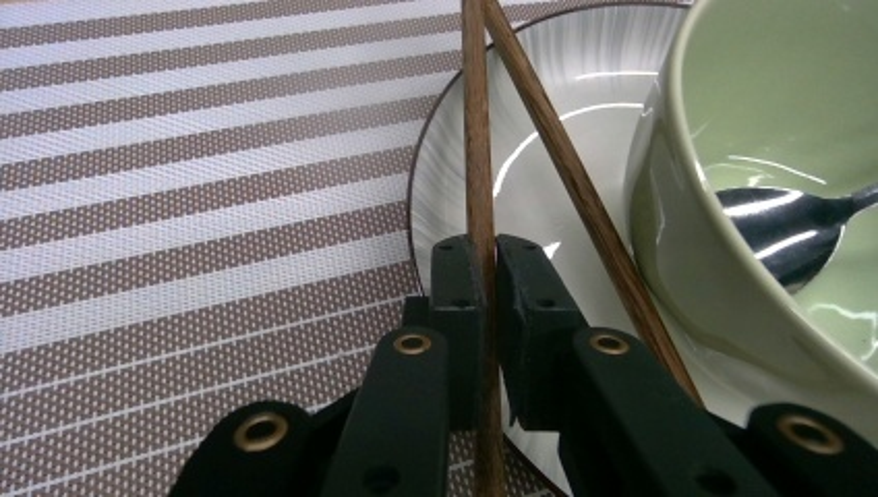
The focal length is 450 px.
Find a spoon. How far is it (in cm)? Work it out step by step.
Pixel: (792, 222)
Edge pixels: (797, 190), (798, 288)
Apparent span = sqrt((798 - 797)^2 + (288 - 190)^2) = 98 px
Real span: about 2.8 cm
Depth = focal length * real span / apparent span = 450 * 2.8 / 98 = 12.9 cm
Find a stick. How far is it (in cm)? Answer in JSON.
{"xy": [632, 293], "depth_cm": 10.8}
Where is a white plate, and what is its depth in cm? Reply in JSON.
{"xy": [595, 48], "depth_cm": 16.7}
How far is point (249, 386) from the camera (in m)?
0.128
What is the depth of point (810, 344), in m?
0.070
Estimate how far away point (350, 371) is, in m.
0.132
